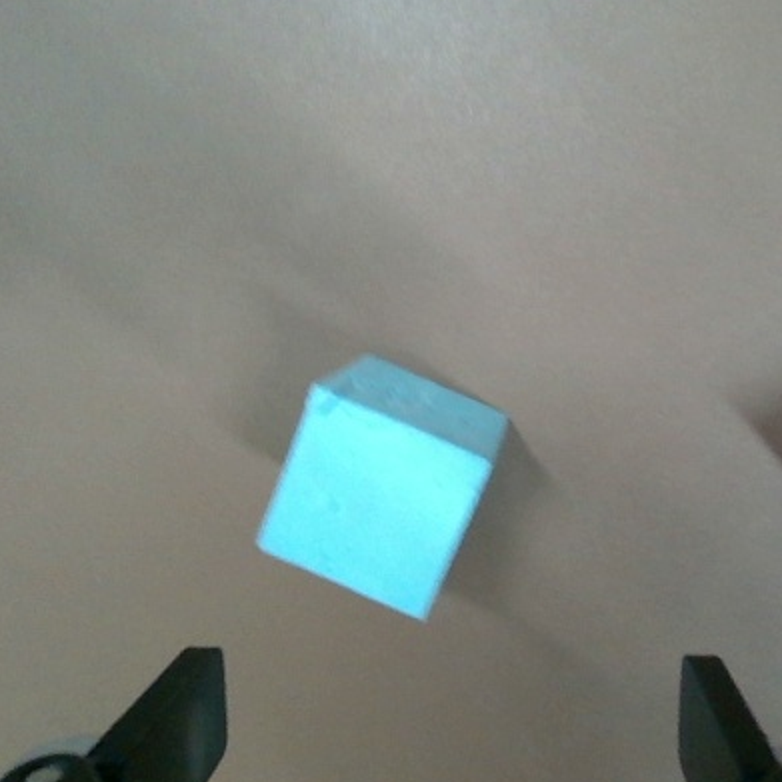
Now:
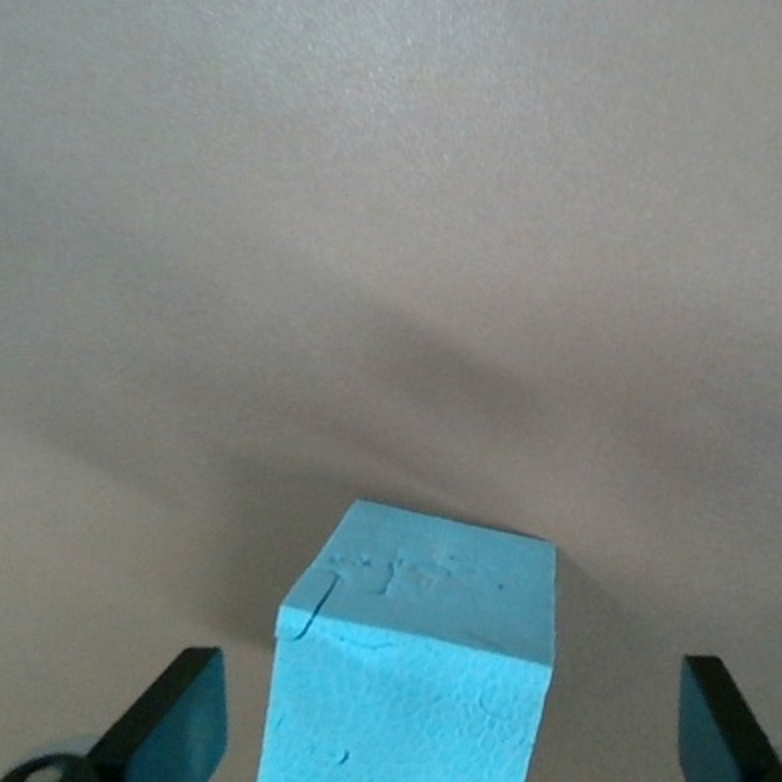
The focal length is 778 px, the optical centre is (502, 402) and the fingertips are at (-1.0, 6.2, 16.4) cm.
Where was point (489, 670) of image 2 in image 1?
[447, 457]
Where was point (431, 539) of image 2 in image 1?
[418, 387]
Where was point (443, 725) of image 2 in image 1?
[408, 491]
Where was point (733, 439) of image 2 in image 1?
[645, 359]
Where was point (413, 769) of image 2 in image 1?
[380, 522]
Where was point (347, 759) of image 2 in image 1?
[336, 507]
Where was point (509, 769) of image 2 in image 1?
[445, 531]
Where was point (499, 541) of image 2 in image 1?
[467, 402]
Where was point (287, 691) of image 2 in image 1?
[302, 447]
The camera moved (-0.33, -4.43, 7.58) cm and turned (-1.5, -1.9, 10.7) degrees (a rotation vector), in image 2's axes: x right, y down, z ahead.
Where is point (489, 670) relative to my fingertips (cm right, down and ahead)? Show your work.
In image 1: (447, 457)
Lens distortion: small
Without the rotation = (447, 457) rotated by (1.5, 1.9, -10.7) degrees = (482, 443)
Disparity in y = 443 − 670 = -227 px
Pixels from centre = 443 − 402 = 41 px
Depth = (focal length × move down − pixels from centre × move ahead) / disparity = (778 × (-4.43) − 41 × 7.58) / (-227) = (-3446.54 − 310.78) / (-227) = -3757.32 / (-227) = 16.6 cm
Right of the camera = (x − centre x) × depth / focal length = (489 − 502) × 16.6 / 778 = -0.3 cm
Down from the camera = (y − centre y) × depth / focal length = (670 − 402) × 16.6 / 778 = 5.7 cm
From the fingertips = (right, down, depth) − fingertips = (-0.3, 5.7, 16.6) − (-1.0, 6.2, 16.4) = (0.7, -0.5, 0.2) cm
Would the fingertips close on that exact spot? yes
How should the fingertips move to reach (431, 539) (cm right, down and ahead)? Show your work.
In image 1: (418, 387)
Lens distortion: small
Without the rotation = (418, 387) rotated by (1.5, 1.9, -10.7) degrees = (441, 380)
Disparity in y = 380 − 539 = -159 px
Pixels from centre = 380 − 402 = -22 px
Depth = (focal length × move down − pixels from centre × move ahead) / disparity = (778 × (-4.43) − (-22) × 7.58) / (-159) = (-3446.54 − (-166.76)) / (-159) = -3279.78 / (-159) = 20.6 cm
Right of the camera = (x − centre x) × depth / focal length = (431 − 502) × 20.6 / 778 = -1.9 cm
Down from the camera = (y − centre y) × depth / focal length = (539 − 402) × 20.6 / 778 = 3.6 cm
From the fingertips = (right, down, depth) − fingertips = (-1.9, 3.6, 20.6) − (-1.0, 6.2, 16.4) = (-0.9, -2.6, 4.2) cm
Would the fingertips close on that exact spot? no
